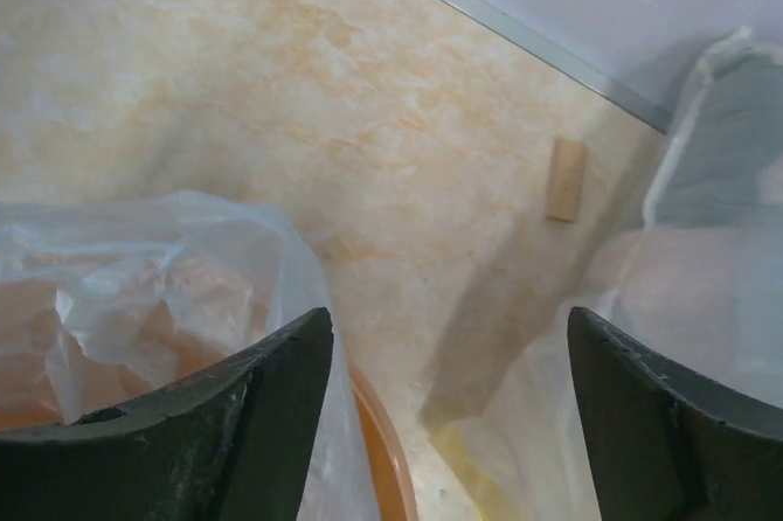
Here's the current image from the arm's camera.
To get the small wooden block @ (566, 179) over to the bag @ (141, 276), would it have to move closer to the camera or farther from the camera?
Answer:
closer
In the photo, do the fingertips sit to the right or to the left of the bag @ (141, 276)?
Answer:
right
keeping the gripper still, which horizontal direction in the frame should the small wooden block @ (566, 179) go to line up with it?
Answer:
left
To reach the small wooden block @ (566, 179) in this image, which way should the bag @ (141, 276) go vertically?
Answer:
up
